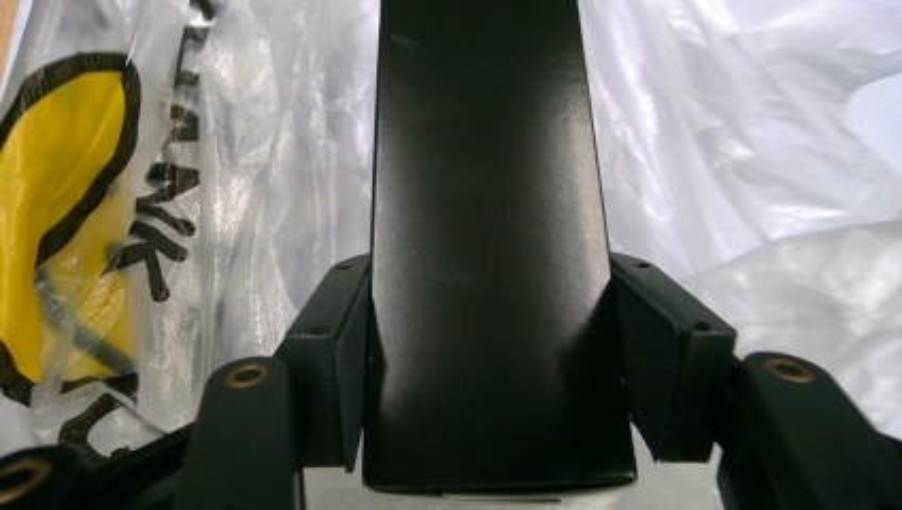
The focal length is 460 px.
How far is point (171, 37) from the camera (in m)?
0.165
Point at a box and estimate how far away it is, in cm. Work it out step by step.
Position in the image: (483, 245)
Edges: (371, 246), (607, 246)
Span in pixels = 607 − 371 = 236 px
Physical span ≈ 4.7 cm
Depth = focal length × physical span / span in pixels = 460 × 4.7 / 236 = 9.2 cm
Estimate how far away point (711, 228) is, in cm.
19.3
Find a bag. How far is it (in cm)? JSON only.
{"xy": [128, 192], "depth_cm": 15.1}
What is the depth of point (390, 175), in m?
0.096
